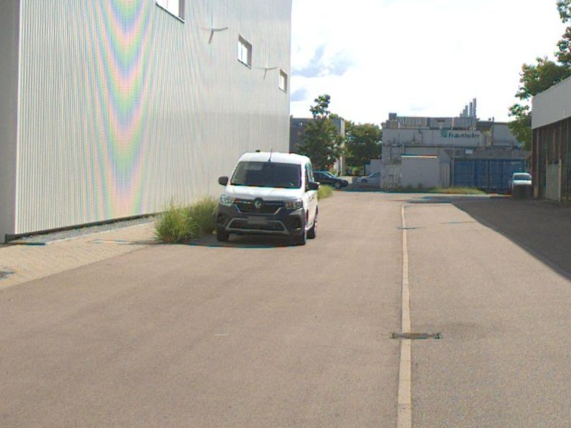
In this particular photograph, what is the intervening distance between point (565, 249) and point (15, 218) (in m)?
10.4

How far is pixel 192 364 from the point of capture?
962 centimetres

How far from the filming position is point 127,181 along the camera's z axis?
29.9 m

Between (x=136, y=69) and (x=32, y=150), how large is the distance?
8683mm

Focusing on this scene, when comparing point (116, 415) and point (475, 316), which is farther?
point (475, 316)

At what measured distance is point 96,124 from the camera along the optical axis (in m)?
26.8

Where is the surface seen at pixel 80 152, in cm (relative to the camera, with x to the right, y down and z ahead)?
(-424, -123, 2556)

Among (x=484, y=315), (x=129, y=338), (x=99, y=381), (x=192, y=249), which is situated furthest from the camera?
(x=192, y=249)

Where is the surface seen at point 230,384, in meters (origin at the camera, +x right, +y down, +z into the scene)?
(-0.39, 1.18, 8.87)

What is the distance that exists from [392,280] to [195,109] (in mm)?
22189

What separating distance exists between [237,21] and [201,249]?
1065 inches

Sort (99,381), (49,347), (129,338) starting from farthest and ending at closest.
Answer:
(129,338) > (49,347) > (99,381)

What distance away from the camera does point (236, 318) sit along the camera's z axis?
12789 mm

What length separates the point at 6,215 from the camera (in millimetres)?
21648

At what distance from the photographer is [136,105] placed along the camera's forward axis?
30689mm

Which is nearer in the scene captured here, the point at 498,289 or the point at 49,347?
the point at 49,347

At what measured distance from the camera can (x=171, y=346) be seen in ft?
35.0

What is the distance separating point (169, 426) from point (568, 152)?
168 ft

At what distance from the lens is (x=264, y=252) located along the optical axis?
22.1m

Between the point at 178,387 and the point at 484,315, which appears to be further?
the point at 484,315

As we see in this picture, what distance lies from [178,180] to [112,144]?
8369 millimetres

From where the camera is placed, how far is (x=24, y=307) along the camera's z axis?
507 inches

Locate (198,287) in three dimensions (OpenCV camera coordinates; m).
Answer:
(-1.11, 0.90, 15.64)
